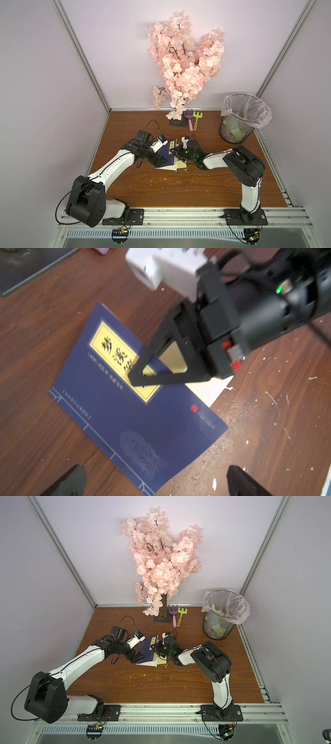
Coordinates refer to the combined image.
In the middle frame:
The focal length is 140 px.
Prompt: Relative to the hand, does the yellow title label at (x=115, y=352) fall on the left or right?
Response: Going by the photo, left.

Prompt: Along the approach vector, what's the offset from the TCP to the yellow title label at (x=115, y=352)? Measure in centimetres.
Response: 9 centimetres more.

